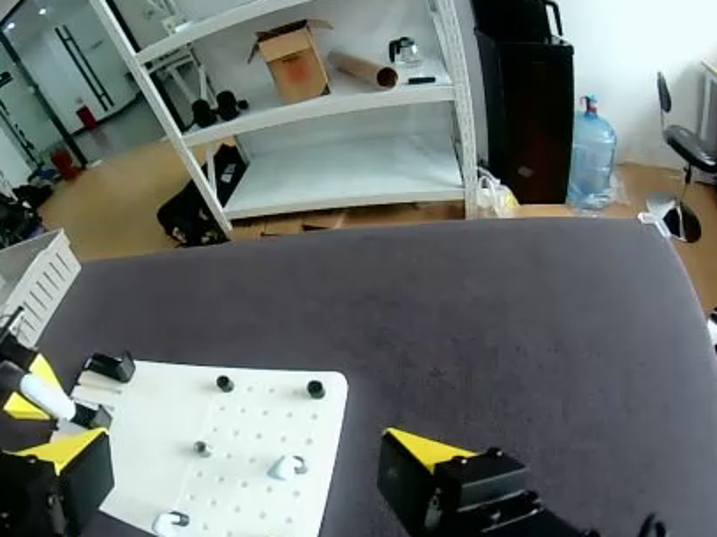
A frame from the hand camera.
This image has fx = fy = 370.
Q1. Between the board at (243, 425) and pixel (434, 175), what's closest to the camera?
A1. the board at (243, 425)

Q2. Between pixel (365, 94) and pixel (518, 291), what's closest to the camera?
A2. pixel (518, 291)

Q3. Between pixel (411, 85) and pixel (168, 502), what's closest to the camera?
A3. pixel (168, 502)

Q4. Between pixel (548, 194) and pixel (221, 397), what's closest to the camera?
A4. pixel (221, 397)

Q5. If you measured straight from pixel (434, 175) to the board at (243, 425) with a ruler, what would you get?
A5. 1440 mm

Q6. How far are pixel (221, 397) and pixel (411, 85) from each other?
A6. 1227 mm

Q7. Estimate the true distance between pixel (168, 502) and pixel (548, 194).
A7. 1728 mm

